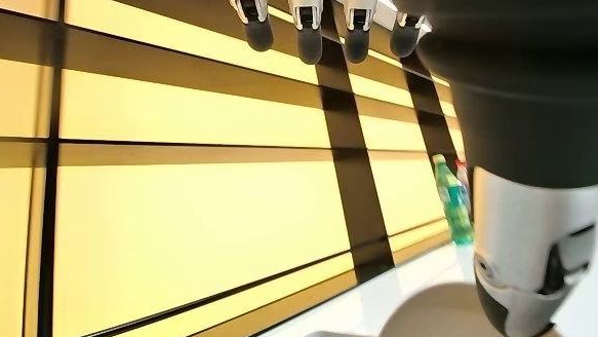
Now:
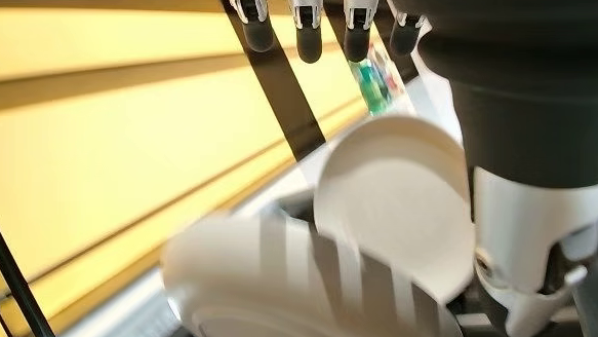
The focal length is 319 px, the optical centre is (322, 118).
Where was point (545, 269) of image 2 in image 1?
on the gripper
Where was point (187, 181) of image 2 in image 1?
[233, 275]
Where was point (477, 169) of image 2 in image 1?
on the gripper
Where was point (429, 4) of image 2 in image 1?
on the gripper
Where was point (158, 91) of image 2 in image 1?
[234, 177]
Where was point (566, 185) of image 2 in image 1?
on the gripper
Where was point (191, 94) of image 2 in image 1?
[262, 184]
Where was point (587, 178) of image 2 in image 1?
on the gripper
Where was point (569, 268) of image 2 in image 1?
on the gripper
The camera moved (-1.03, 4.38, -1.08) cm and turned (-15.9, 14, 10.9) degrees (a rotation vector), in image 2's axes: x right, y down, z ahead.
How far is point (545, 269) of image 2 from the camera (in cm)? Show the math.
Match in image 1: it moves with the camera, so can't triangulate
Estimated depth ≈ 9.4 cm
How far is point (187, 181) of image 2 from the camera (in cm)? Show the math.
Match in image 1: (233, 275)
Lens distortion: small
Corrected for the turn = (233, 275) rotated by (15.9, -14, -10.9) degrees = (179, 205)
Parallax in y = 205 - 181 = 24 px
Pixels from centre = 205 - 118 = 87 px
Depth = (focal length · move down - pixels from centre · move ahead) / parallax = (319 · 4.38 - 87 · (-1.08)) / 24 = (1397.22 - (-93.96)) / 24 = 1491.18 / 24 = 62.1 cm
